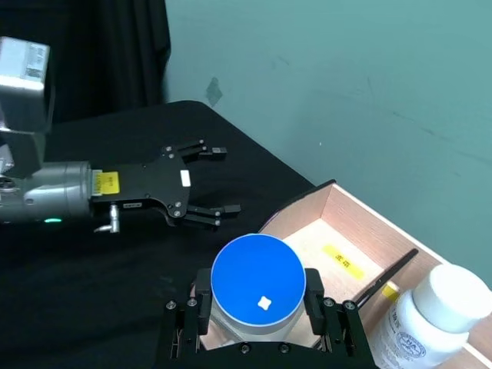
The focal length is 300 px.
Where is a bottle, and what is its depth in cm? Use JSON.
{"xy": [426, 326], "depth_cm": 18.9}
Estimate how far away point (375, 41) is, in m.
0.398
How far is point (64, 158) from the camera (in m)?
0.556
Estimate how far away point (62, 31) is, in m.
0.736
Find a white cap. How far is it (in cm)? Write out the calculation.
Position in the image: (451, 297)
Edge pixels: (430, 322), (477, 276)
Apparent span = sqrt((477 - 430)^2 + (322 - 276)^2) = 66 px
Physical span ≈ 4.1 cm
Distance = focal length * physical span / apparent span = 300 * 4.1 / 66 = 18.6 cm
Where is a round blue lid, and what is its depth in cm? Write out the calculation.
Position in the image: (258, 276)
Edge pixels: (211, 280), (305, 280)
Apparent span = 305 - 211 = 94 px
Physical span ≈ 4.5 cm
Distance = focal length * physical span / apparent span = 300 * 4.5 / 94 = 14.4 cm
